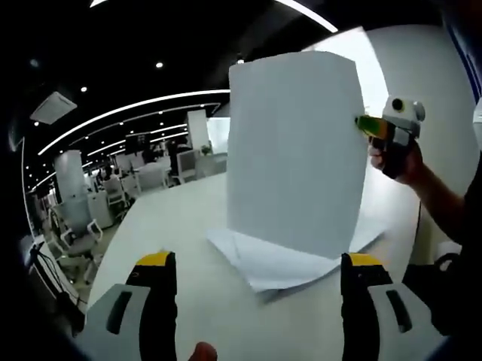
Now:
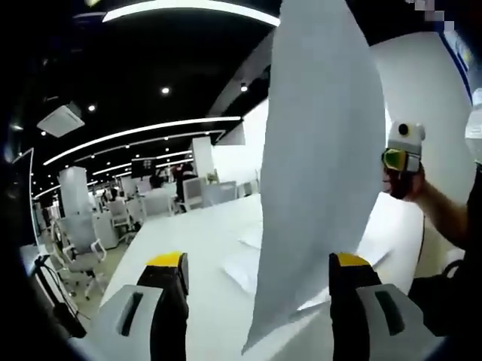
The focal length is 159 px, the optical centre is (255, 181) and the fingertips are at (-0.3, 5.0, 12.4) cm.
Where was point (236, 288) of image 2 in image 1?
[224, 263]
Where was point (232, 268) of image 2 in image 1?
[220, 241]
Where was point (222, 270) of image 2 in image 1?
[209, 242]
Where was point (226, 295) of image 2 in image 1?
[213, 271]
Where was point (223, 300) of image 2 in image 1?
[210, 276]
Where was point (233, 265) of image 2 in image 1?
[221, 238]
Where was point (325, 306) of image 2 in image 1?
[313, 287]
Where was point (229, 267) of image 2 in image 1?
[216, 240]
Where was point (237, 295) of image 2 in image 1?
[225, 271]
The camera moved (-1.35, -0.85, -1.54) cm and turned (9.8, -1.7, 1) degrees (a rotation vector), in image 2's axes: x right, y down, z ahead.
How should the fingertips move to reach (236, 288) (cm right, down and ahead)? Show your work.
In image 1: (224, 263)
Lens distortion: too large to triangulate
Estimated depth ≈ 25.1 cm
Right of the camera ≈ -3.8 cm
Down from the camera ≈ 20.5 cm
Offset = (right, down, depth) − fingertips = (-3.8, 20.5, 25.1) − (-0.3, 5.0, 12.4) = (-3.5, 15.5, 12.7) cm
Would the fingertips close on that exact spot? no
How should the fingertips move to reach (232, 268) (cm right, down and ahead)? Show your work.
In image 1: (220, 241)
Lens distortion: too large to triangulate
Estimated depth ≈ 32.5 cm
Right of the camera ≈ -5.4 cm
Down from the camera ≈ 20.1 cm
Offset = (right, down, depth) − fingertips = (-5.4, 20.1, 32.5) − (-0.3, 5.0, 12.4) = (-5.1, 15.1, 20.1) cm
Would the fingertips close on that exact spot? no
